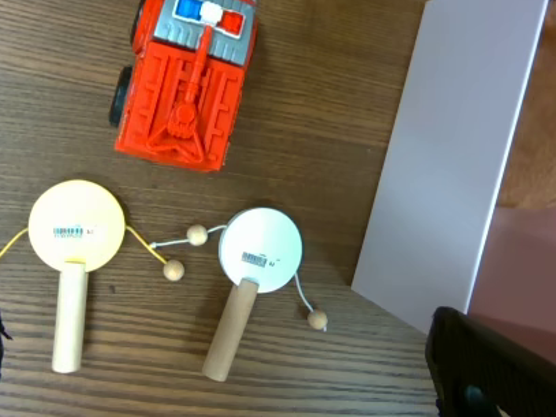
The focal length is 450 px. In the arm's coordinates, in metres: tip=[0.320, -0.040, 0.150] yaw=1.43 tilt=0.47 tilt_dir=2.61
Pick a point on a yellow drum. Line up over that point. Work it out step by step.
Yellow drum: at (75, 229)
Going straight down, the gripper lands at: (161, 222)
Error right in the picture: about -0.046 m
Error up in the picture: about -0.002 m
Picture right, in the arm's axes = (cos(yaw), sin(yaw)) = (cos(1.43), sin(1.43)) = (0.140, 0.990)
Picture up, in the arm's axes = (-sin(yaw), cos(yaw)) = (-0.990, 0.140)
Move = error right * picture right + error up * picture up = -0.046 * (0.140, 0.990) + (-0.002) * (-0.990, 0.140) = (-0.004, -0.046) m
Goal = tip + move = (0.320, -0.040) + (-0.004, -0.046) = (0.316, -0.086) m
Distance to move = sqrt((-0.004)^2 + (-0.046)^2) = 0.046 m
Lined up to begin with (within 0.02 m)? 0.046 >= 0.02, so no
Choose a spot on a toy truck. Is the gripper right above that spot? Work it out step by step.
Toy truck: at (187, 66)
Going straight down, the gripper lands at: (161, 222)
Error right in the picture: about 0.005 m
Error up in the picture: about 0.076 m
Picture right, in the arm's axes = (cos(yaw), sin(yaw)) = (cos(1.43), sin(1.43)) = (0.140, 0.990)
Picture up, in the arm's axes = (-sin(yaw), cos(yaw)) = (-0.990, 0.140)
Move = error right * picture right + error up * picture up = 0.005 * (0.140, 0.990) + 0.076 * (-0.990, 0.140) = (-0.075, 0.016) m
Goal = tip + move = (0.320, -0.040) + (-0.075, 0.016) = (0.245, -0.024) m
Distance to move = sqrt((-0.075)^2 + 0.016^2) = 0.077 m
Lined up (within 0.02 m)? 0.077 >= 0.02, so no
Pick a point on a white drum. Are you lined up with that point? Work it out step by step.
White drum: at (260, 249)
Going straight down, the gripper lands at: (161, 222)
Error right in the picture: about 0.056 m
Error up in the picture: about -0.015 m
Picture right, in the arm's axes = (cos(yaw), sin(yaw)) = (cos(1.43), sin(1.43)) = (0.140, 0.990)
Picture up, in the arm's axes = (-sin(yaw), cos(yaw)) = (-0.990, 0.140)
Move = error right * picture right + error up * picture up = 0.056 * (0.140, 0.990) + (-0.015) * (-0.990, 0.140) = (0.023, 0.053) m
Goal = tip + move = (0.320, -0.040) + (0.023, 0.053) = (0.343, 0.013) m
Distance to move = sqrt(0.023^2 + 0.053^2) = 0.058 m
Lined up (within 0.02 m)? 0.058 >= 0.02, so no
